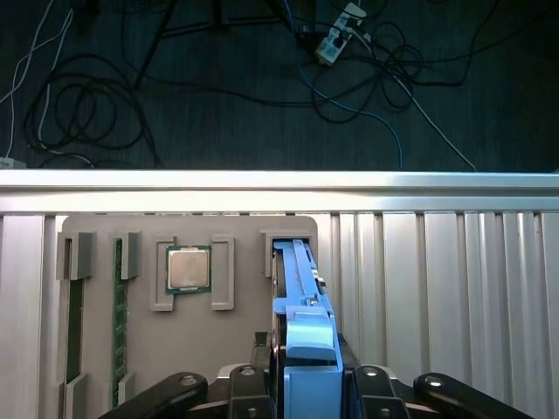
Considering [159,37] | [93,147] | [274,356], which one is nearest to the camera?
[274,356]

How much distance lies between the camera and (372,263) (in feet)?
1.015

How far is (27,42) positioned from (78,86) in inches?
8.54

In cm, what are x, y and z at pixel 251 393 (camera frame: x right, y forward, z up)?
(-0.8, 9.5, -5.0)

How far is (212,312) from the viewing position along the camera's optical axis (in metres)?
0.275

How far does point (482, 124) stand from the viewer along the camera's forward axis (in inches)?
48.63

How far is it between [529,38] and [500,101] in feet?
0.899

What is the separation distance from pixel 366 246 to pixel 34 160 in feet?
3.839

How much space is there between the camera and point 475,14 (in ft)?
4.116

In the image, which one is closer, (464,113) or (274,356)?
(274,356)

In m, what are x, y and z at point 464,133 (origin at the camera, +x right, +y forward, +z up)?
(0.661, 1.226, 0.290)

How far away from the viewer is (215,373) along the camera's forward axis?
273mm

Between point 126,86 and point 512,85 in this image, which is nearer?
point 126,86

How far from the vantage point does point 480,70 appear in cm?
124.6

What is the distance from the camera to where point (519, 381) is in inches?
12.42

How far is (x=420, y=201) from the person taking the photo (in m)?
0.317

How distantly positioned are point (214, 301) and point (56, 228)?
145 millimetres
